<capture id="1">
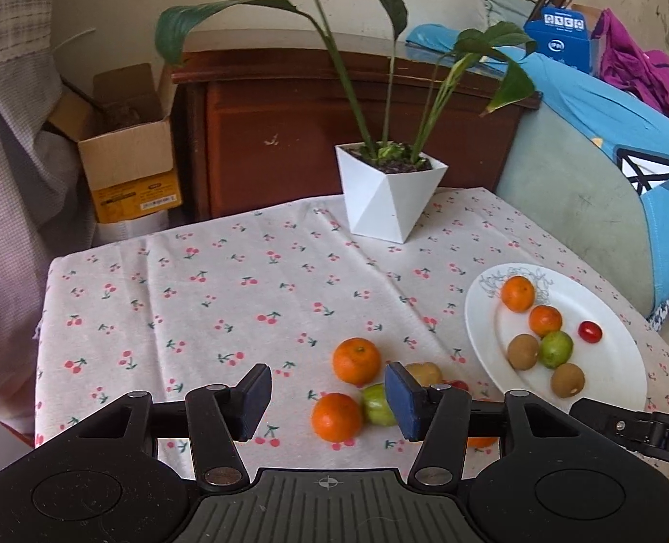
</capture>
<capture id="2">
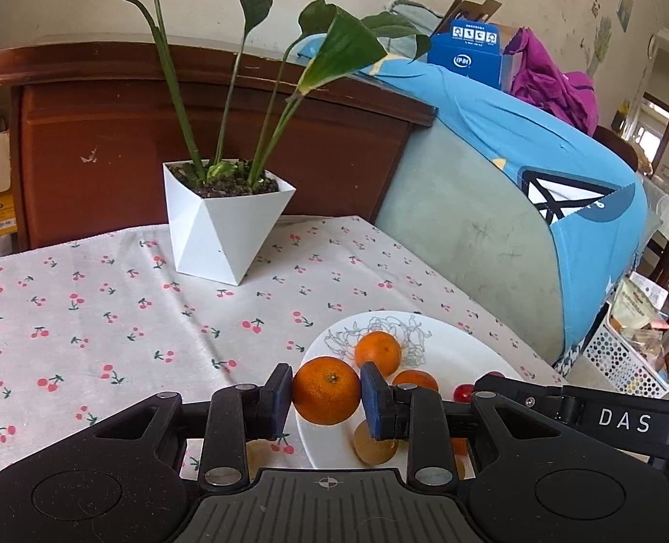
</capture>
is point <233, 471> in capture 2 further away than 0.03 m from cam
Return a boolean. True
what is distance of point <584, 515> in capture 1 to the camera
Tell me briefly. The depth is 0.040 m.
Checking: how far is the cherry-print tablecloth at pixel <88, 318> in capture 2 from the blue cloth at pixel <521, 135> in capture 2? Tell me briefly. My estimate is 0.459 m.
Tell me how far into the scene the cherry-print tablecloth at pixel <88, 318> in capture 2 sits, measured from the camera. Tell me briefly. 0.210 m, roughly.
